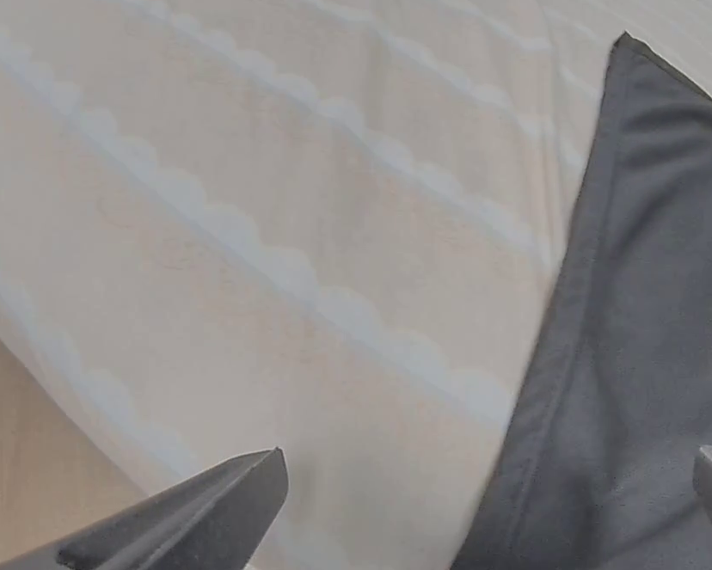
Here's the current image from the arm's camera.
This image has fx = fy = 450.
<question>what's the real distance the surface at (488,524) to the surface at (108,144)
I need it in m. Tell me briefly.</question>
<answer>Between the surface at (488,524) and the surface at (108,144), the distance is 0.213 m.</answer>
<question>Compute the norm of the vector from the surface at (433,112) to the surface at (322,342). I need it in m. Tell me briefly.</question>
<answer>The estimated distance from the surface at (322,342) to the surface at (433,112) is 0.135 m.</answer>
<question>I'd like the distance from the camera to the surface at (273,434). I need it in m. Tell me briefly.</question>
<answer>The surface at (273,434) has a depth from the camera of 0.151 m.</answer>
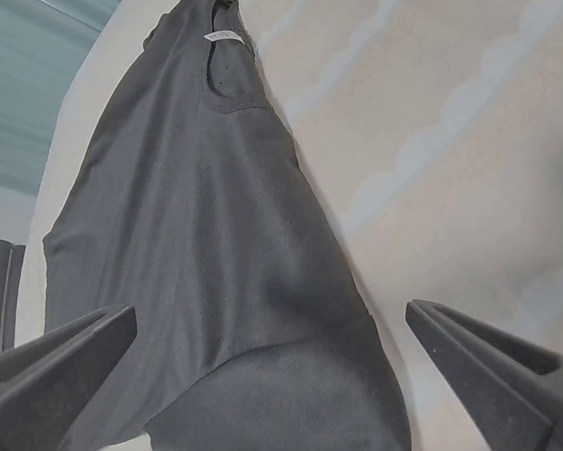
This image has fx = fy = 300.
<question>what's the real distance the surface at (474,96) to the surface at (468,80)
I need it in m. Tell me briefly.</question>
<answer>Between the surface at (474,96) and the surface at (468,80), the distance is 0.009 m.</answer>
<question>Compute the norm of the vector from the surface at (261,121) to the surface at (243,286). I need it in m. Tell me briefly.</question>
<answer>The estimated distance from the surface at (243,286) to the surface at (261,121) is 0.098 m.</answer>
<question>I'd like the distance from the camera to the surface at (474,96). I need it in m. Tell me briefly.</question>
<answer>The surface at (474,96) has a depth from the camera of 0.106 m.</answer>
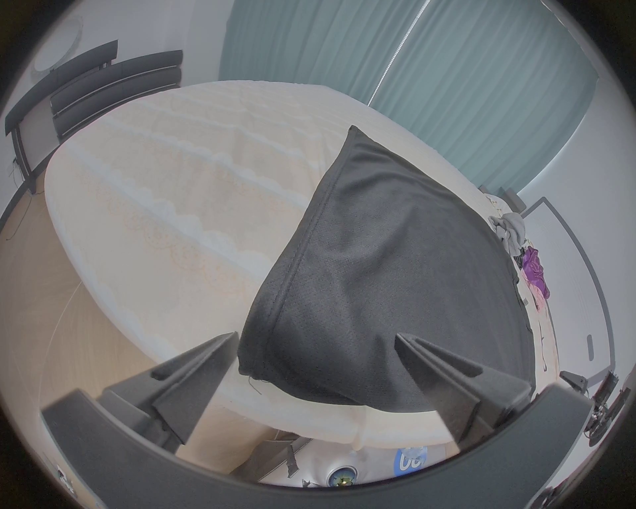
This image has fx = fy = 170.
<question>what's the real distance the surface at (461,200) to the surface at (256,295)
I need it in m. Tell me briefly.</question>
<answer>Between the surface at (461,200) and the surface at (256,295), the distance is 0.515 m.</answer>
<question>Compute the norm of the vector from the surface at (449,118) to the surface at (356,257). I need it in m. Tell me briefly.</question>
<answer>The estimated distance from the surface at (356,257) to the surface at (449,118) is 1.745 m.</answer>
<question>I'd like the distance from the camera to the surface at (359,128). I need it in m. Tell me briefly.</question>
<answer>The surface at (359,128) has a depth from the camera of 0.397 m.</answer>
